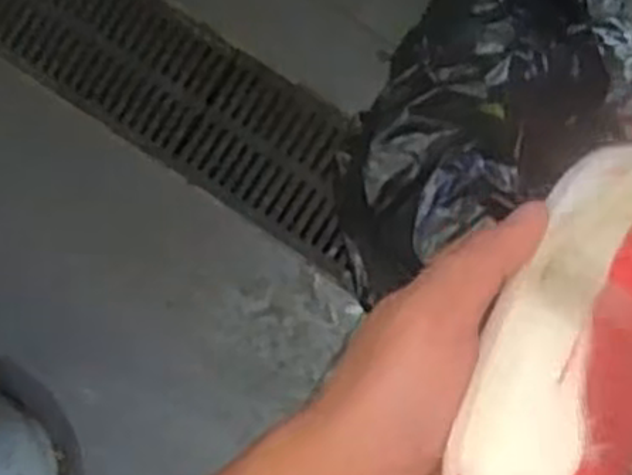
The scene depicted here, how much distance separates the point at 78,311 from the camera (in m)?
1.488

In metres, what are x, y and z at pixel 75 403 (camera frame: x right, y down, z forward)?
(-0.339, 0.235, 1.486)

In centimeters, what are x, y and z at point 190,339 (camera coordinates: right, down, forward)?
(-17.3, 14.2, 143.8)

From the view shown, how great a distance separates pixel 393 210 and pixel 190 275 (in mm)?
666

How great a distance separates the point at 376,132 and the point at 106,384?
0.772 metres

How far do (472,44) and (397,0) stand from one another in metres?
0.630

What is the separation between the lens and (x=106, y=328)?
1471 mm

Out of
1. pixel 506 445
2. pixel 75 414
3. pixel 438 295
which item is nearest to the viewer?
pixel 506 445

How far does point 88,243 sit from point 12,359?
0.204m

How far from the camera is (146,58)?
1492mm

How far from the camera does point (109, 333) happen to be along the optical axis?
1470 millimetres

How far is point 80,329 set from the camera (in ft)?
4.860

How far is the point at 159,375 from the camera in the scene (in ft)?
4.739

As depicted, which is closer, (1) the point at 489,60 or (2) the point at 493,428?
(2) the point at 493,428

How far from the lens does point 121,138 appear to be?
4.884 feet

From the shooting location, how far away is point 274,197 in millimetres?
1432

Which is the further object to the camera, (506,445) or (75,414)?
(75,414)

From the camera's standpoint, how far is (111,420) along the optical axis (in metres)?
1.465

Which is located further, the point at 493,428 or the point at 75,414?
the point at 75,414

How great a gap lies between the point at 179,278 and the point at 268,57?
34.3 cm

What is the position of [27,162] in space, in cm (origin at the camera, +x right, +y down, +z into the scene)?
(-42.6, -11.3, 153.8)

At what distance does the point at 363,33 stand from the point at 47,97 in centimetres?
48.1

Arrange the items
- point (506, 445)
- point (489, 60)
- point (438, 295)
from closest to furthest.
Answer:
1. point (506, 445)
2. point (438, 295)
3. point (489, 60)
